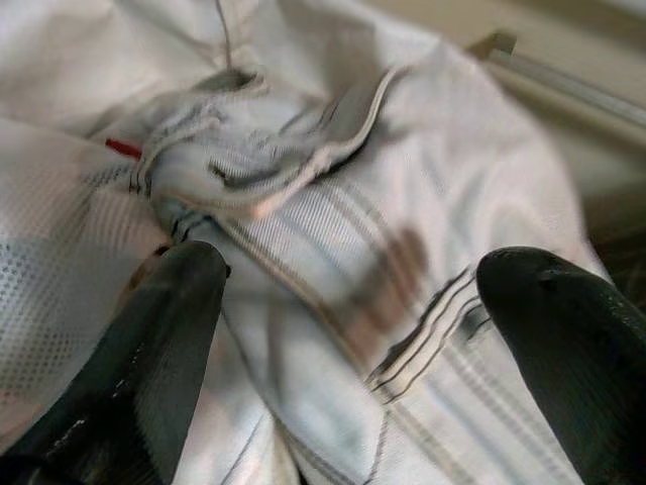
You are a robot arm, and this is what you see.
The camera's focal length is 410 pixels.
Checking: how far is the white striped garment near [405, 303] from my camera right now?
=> 0.125 meters
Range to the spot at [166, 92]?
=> 0.247 meters
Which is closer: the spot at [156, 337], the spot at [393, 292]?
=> the spot at [156, 337]
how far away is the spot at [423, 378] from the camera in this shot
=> 0.124 meters
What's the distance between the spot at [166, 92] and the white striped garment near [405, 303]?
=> 0.202 meters
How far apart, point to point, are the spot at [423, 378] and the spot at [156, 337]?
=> 0.086 meters
